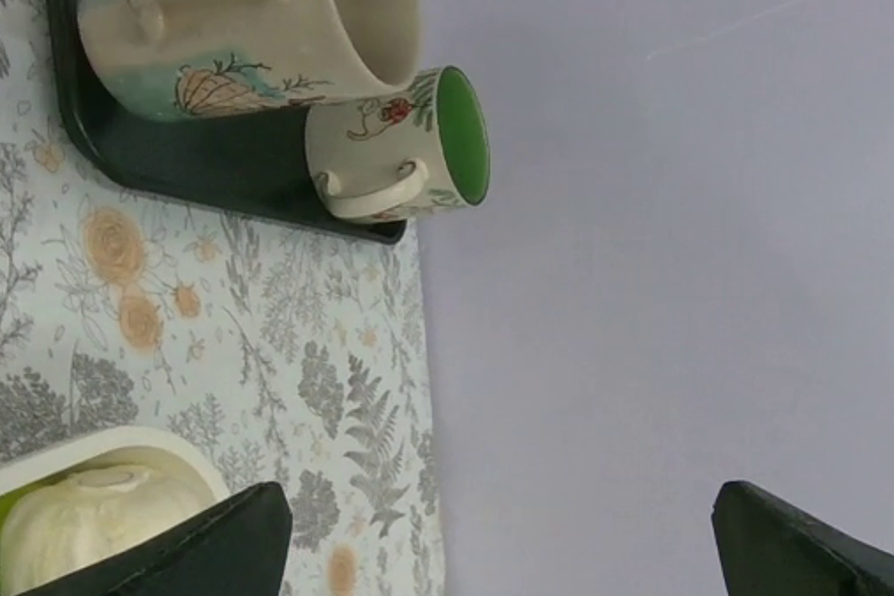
Which edge of the photo, left or right, is the mug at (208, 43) farther from? Return JSON. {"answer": "right"}
Seen from the camera, would moving leftward make the gripper's sideways miss of the mug worse? Return JSON. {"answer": "no"}
